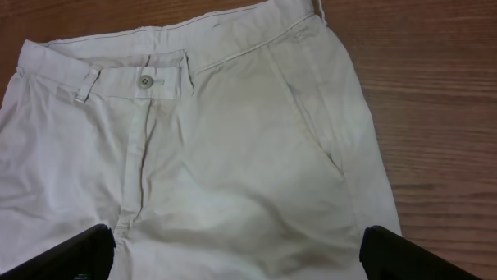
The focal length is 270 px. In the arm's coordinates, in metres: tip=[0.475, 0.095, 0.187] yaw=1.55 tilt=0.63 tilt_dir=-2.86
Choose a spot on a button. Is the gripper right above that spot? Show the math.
Button: at (145, 81)
Where the gripper would land: (276, 205)
Error right in the image ≈ -0.167 m
Error up in the image ≈ 0.154 m
Image right, in the arm's axes = (cos(yaw), sin(yaw)) = (cos(1.55), sin(1.55)) = (0.021, 1.000)
Image up, in the arm's axes = (-sin(yaw), cos(yaw)) = (-1.000, 0.021)
Move = error right × image right + error up × image up = -0.167 × (0.021, 1.000) + 0.154 × (-1.000, 0.021) = (-0.158, -0.164) m
New position = tip + move = (0.475, 0.095) + (-0.158, -0.164) = (0.317, -0.069) m
Length of the move = √((-0.158)² + (-0.164)²) = 0.228 m
Lined up (within 0.02 m)? 0.228 ≥ 0.02, so no
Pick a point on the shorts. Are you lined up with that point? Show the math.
Shorts: at (212, 155)
Where the gripper would land: (276, 205)
Error right in the image ≈ -0.072 m
Error up in the image ≈ 0.055 m
Image right, in the arm's axes = (cos(yaw), sin(yaw)) = (cos(1.55), sin(1.55)) = (0.021, 1.000)
Image up, in the arm's axes = (-sin(yaw), cos(yaw)) = (-1.000, 0.021)
Move = error right × image right + error up × image up = -0.072 × (0.021, 1.000) + 0.055 × (-1.000, 0.021) = (-0.057, -0.071) m
New position = tip + move = (0.475, 0.095) + (-0.057, -0.071) = (0.418, 0.024) m
Length of the move = √((-0.057)² + (-0.071)²) = 0.091 m
Lined up (within 0.02 m)? 0.091 ≥ 0.02, so no
